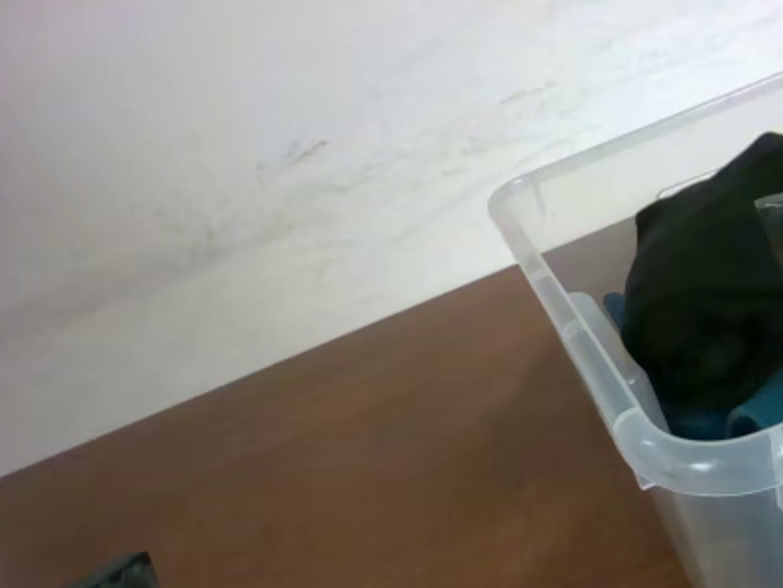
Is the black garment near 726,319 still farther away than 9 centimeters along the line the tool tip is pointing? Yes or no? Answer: yes
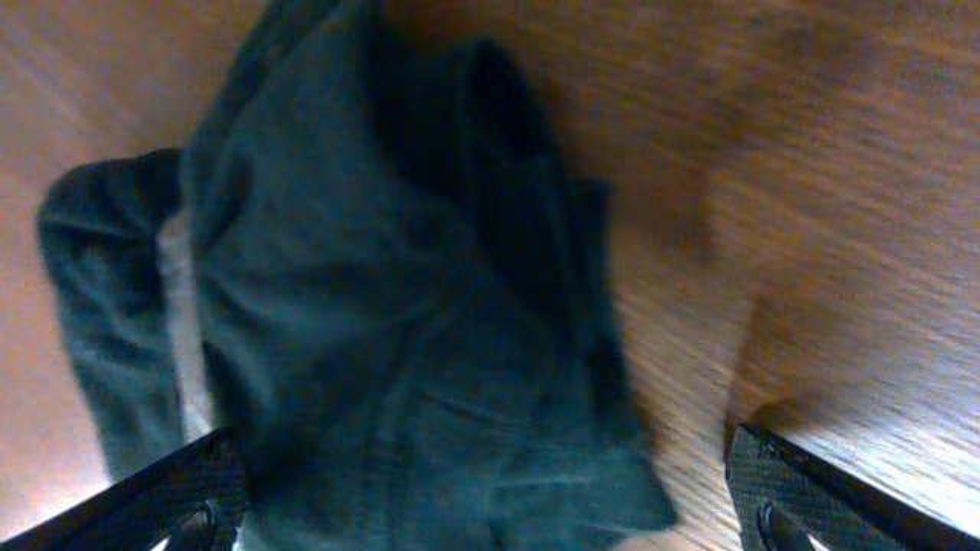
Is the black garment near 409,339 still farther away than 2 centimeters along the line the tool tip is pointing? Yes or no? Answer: no
